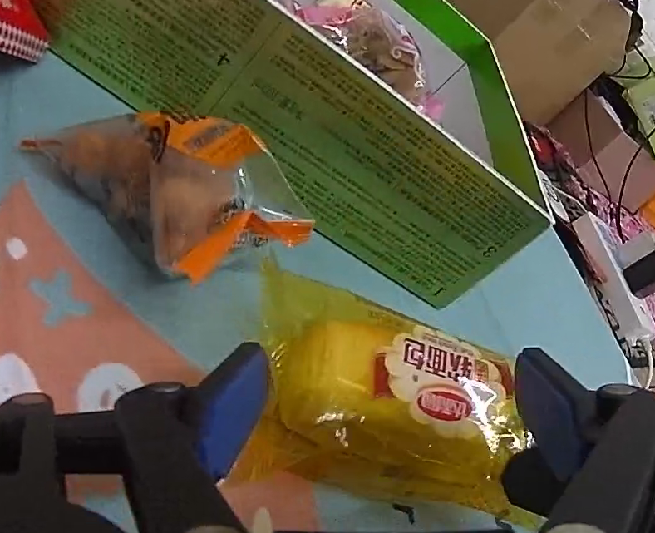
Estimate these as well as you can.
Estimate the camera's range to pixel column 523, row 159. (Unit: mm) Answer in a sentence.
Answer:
The distance from the camera to pixel column 523, row 159 is 287 mm.
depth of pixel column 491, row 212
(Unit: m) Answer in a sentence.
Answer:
The z-distance from the camera to pixel column 491, row 212 is 0.239 m.
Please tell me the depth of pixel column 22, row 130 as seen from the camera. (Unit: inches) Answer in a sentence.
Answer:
Pixel column 22, row 130 is at a depth of 7.1 in.
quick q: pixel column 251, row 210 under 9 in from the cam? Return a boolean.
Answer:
True
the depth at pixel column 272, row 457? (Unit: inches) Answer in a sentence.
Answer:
From the viewpoint of this photo, pixel column 272, row 457 is 6.6 in away.
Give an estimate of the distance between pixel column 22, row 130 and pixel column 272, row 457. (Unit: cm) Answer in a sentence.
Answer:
The Euclidean distance from pixel column 22, row 130 to pixel column 272, row 457 measures 12.8 cm.
